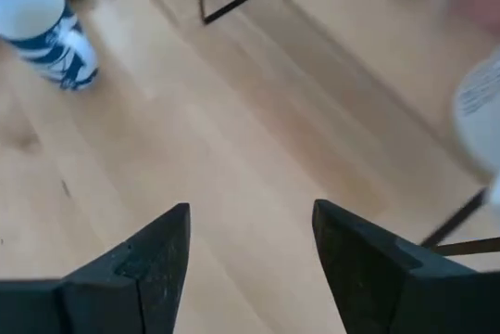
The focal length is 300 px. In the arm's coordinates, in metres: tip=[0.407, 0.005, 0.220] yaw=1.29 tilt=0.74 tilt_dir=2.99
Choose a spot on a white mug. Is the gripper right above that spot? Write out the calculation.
White mug: at (36, 24)
Spot straight below the gripper: (256, 262)
Gap right in the image ≈ -0.219 m
Gap up in the image ≈ 0.227 m
Image right, in the arm's axes = (cos(yaw), sin(yaw)) = (cos(1.29), sin(1.29)) = (0.277, 0.961)
Image up, in the arm's axes = (-sin(yaw), cos(yaw)) = (-0.961, 0.277)
Move = gap right × image right + gap up × image up = -0.219 × (0.277, 0.961) + 0.227 × (-0.961, 0.277) = (-0.279, -0.148) m
New position = tip + move = (0.407, 0.005) + (-0.279, -0.148) = (0.128, -0.143) m
Length of the move = √((-0.279)² + (-0.148)²) = 0.316 m
Lined up (within 0.02 m)? 0.316 ≥ 0.02, so no
